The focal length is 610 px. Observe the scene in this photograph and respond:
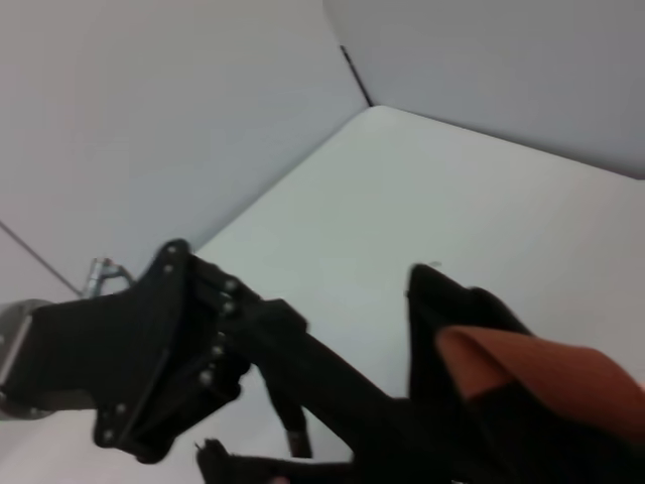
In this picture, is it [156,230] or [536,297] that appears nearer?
[536,297]

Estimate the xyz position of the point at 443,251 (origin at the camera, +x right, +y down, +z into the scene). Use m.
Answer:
(0.100, 0.007, 0.531)

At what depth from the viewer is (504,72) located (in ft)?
1.75

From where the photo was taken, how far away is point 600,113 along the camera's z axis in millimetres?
479

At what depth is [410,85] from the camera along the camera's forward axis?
683mm

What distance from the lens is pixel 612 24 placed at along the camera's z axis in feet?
1.32

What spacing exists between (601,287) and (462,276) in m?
0.11

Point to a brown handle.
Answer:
[535,368]

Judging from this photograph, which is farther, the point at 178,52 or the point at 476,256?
the point at 178,52

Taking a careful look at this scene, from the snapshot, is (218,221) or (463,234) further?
(218,221)

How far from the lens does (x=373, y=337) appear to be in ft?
1.64

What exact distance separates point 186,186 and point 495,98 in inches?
13.89

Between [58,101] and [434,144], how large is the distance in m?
0.38

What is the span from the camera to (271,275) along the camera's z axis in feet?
2.02

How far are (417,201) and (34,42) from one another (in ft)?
1.28

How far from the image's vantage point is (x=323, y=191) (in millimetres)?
689

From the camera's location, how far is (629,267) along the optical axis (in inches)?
17.06

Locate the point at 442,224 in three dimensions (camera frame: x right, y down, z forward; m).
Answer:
(0.103, -0.017, 0.556)
